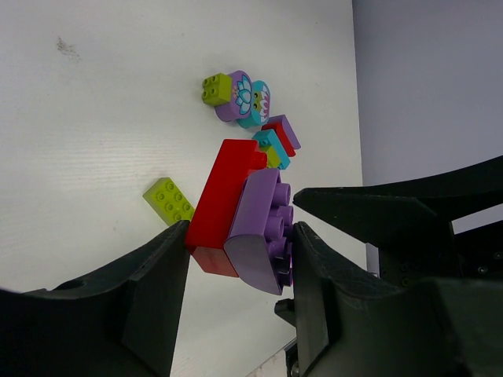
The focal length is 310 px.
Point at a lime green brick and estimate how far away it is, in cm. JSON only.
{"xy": [165, 196], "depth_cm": 33.6}
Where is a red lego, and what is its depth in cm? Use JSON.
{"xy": [240, 157], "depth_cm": 15.2}
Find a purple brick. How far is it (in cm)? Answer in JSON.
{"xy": [257, 247], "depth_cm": 11.6}
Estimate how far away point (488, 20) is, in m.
0.578
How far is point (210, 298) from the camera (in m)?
0.404
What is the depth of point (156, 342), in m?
0.099
